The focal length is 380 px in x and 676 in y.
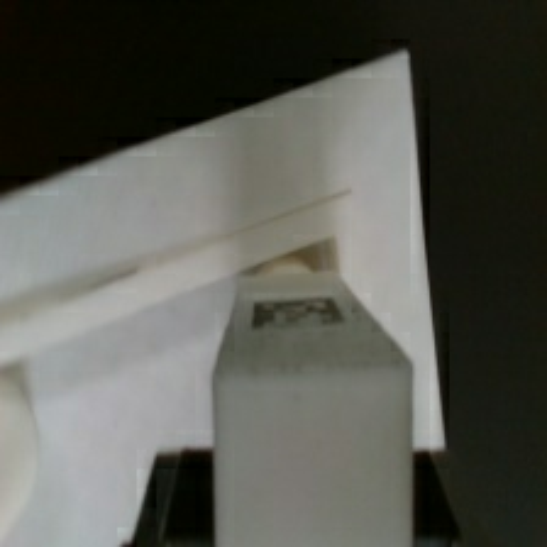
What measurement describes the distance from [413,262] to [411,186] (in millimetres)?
13

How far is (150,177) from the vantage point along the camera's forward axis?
4.53 inches

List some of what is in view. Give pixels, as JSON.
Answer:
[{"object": "leg", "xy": [308, 416]}]

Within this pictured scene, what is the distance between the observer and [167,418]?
0.486 feet

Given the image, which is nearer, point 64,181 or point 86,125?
point 64,181

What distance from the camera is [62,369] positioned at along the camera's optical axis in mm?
146

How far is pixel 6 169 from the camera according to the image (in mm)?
141

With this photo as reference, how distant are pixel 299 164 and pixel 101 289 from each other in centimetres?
6.4

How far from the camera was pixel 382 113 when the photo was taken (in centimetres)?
11.4

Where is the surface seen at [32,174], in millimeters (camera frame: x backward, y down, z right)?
(-141, -19, -89)

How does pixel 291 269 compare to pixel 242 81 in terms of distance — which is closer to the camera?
pixel 291 269

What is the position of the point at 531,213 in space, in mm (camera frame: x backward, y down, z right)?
(-145, -12, 95)

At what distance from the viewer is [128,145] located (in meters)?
0.141

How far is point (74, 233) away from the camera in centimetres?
11.7

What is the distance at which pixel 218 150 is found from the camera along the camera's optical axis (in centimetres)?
11.4

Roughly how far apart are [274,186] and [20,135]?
0.315 ft

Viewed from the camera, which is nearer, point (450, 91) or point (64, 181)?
point (64, 181)

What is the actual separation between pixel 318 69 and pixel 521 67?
7.4cm
